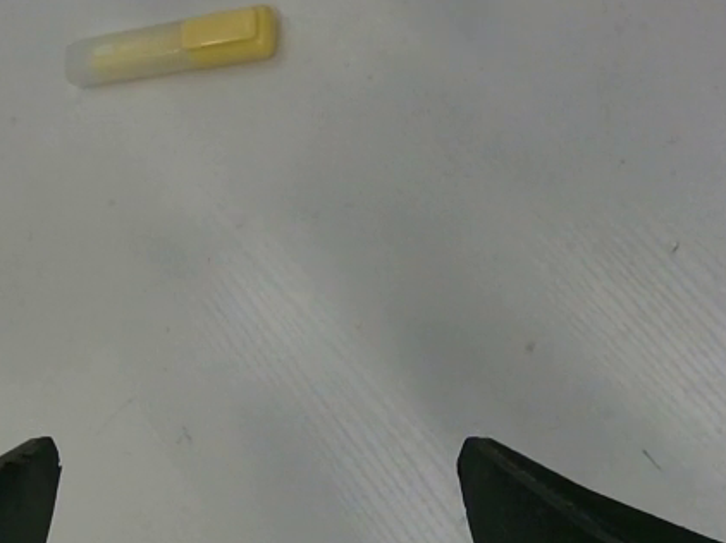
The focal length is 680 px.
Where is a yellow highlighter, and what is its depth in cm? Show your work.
Position in the image: (239, 36)
Edges: (167, 24), (175, 71)
Apparent span = √((175 − 167)² + (71 − 24)²) = 48 px
Actual span ≈ 2.3 cm
Depth = focal length × actual span ÷ apparent span = 680 × 2.3 ÷ 48 = 32.6 cm
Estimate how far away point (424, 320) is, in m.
0.295
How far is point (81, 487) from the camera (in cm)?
36.9
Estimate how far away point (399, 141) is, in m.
0.298
